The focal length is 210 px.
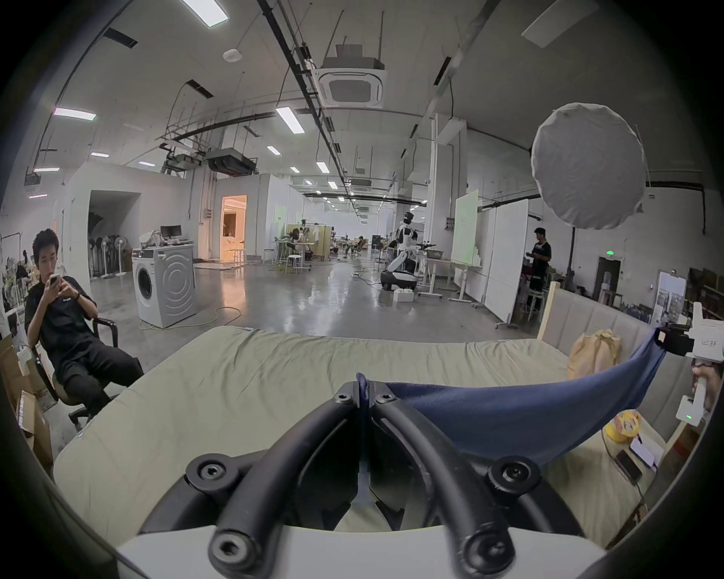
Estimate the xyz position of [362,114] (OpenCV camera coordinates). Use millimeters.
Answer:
(-6, -5297, 5045)

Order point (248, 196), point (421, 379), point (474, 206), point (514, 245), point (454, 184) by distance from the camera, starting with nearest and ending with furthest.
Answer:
1. point (421, 379)
2. point (514, 245)
3. point (474, 206)
4. point (454, 184)
5. point (248, 196)

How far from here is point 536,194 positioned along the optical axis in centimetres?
582.8

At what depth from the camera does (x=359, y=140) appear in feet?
20.029

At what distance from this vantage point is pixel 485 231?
3.440 meters

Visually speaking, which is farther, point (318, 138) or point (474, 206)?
point (318, 138)

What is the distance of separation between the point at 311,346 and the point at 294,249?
544.6cm

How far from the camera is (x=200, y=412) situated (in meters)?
0.435

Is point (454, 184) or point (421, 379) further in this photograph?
point (454, 184)

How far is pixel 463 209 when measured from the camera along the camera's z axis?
3928mm

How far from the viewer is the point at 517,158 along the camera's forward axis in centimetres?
539.9

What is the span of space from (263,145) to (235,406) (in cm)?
795.2

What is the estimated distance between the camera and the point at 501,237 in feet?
9.391

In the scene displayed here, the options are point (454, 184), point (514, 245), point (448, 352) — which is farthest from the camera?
point (454, 184)

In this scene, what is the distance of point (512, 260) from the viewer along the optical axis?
253.4 cm

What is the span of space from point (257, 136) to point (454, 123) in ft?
19.137

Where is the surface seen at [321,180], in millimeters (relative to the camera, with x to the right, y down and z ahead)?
(-1482, -4035, 7120)

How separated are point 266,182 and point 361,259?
13.431ft

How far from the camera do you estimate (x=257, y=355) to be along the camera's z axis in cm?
79.4

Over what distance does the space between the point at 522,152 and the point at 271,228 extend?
915.8 centimetres

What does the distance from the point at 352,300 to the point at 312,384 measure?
2823 millimetres

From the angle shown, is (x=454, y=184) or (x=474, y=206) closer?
(x=474, y=206)

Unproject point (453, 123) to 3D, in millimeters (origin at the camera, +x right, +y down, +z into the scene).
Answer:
(1716, -3169, 3025)
